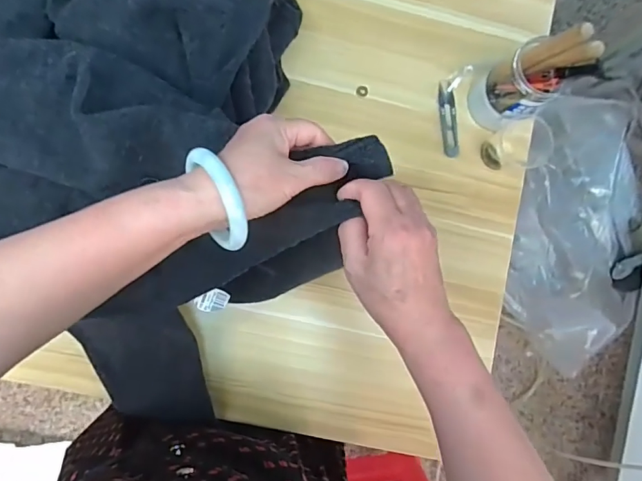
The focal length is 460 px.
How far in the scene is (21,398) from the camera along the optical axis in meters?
1.16

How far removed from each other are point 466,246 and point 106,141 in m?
0.46

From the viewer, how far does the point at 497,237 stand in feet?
2.06

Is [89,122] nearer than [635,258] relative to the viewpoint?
Yes

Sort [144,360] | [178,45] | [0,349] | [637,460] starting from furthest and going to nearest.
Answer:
[637,460], [144,360], [178,45], [0,349]

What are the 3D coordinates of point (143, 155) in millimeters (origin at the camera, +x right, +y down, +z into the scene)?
(-158, -76, 400)

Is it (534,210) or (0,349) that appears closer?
(0,349)

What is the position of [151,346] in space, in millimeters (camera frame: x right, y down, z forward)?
(-195, 122, 517)

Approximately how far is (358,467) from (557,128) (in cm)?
114.7

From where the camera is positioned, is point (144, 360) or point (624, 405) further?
point (624, 405)

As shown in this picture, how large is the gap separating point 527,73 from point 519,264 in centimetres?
94.0

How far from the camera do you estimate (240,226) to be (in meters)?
0.29

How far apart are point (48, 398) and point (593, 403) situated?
1.55 metres

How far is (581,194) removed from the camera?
138.3cm

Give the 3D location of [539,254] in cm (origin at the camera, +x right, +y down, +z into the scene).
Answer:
(63.3, 4.1, 136.0)

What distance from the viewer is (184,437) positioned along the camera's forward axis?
0.45m

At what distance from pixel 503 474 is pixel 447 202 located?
383 millimetres

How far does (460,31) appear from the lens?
622mm

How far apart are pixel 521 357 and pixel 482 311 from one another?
0.86m

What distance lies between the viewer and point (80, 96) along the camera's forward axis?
1.273 ft

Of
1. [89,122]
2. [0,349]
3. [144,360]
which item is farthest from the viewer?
[144,360]

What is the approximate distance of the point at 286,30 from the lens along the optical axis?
0.54 metres

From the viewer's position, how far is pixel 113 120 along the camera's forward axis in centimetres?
37.8
